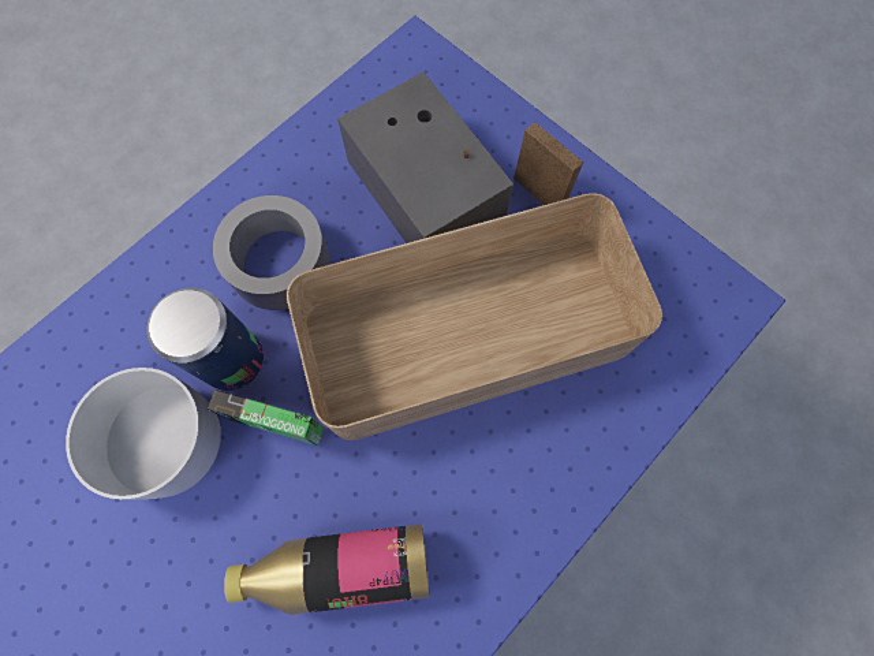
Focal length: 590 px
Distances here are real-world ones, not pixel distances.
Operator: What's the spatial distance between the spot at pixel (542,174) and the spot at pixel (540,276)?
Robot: Roughly 10.7 cm.
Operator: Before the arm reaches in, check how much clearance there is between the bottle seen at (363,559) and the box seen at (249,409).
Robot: Roughly 8.4 cm.
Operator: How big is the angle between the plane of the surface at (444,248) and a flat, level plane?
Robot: Roughly 90°.
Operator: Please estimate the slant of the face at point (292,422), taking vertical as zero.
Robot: Roughly 90°.
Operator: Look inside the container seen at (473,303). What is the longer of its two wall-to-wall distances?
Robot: Roughly 31.9 cm.
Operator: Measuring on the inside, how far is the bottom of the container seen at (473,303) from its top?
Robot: Roughly 8.4 cm.
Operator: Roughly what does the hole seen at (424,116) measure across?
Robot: Roughly 1.5 cm.
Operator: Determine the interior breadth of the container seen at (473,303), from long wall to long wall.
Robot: Roughly 14.6 cm.
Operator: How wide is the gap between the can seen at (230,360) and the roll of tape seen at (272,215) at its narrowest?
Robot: Roughly 2.8 cm.
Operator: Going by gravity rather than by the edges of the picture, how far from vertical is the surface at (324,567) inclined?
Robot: Roughly 79°.
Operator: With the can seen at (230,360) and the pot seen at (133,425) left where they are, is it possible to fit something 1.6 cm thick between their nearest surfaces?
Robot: No.
